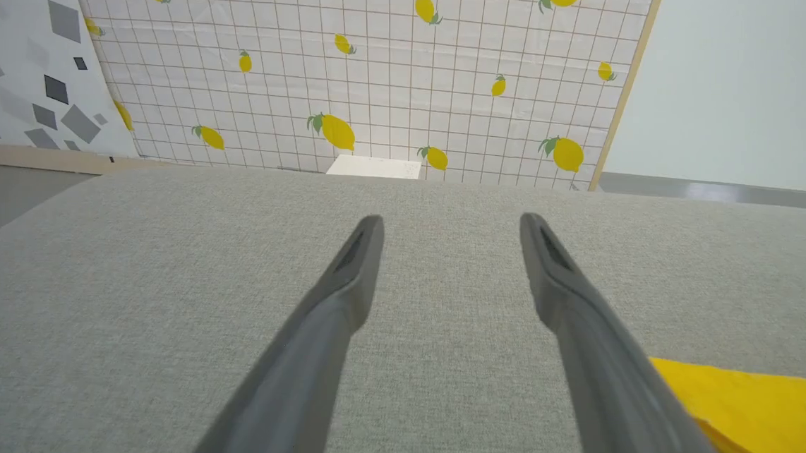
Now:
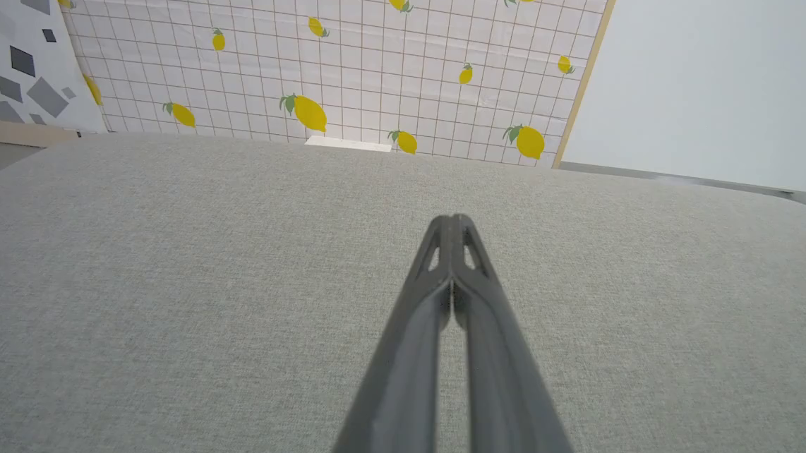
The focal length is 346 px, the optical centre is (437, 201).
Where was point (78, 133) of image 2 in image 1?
[111, 158]
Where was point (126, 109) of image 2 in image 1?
[156, 133]
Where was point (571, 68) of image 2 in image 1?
[612, 75]
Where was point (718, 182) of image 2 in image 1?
[772, 189]
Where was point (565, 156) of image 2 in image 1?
[606, 167]
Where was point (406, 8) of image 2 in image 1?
[435, 20]
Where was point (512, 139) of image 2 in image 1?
[548, 151]
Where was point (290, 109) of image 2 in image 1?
[317, 129]
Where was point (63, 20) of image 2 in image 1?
[93, 47]
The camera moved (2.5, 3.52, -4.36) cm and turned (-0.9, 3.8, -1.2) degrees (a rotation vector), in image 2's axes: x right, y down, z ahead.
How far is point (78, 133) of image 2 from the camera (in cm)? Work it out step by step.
In image 1: (111, 158)
Lens distortion: too large to triangulate
Depth by eye ≈ 94.6 cm
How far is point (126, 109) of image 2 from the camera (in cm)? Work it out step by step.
In image 1: (156, 133)
Lens distortion: too large to triangulate
Depth by eye ≈ 90.6 cm
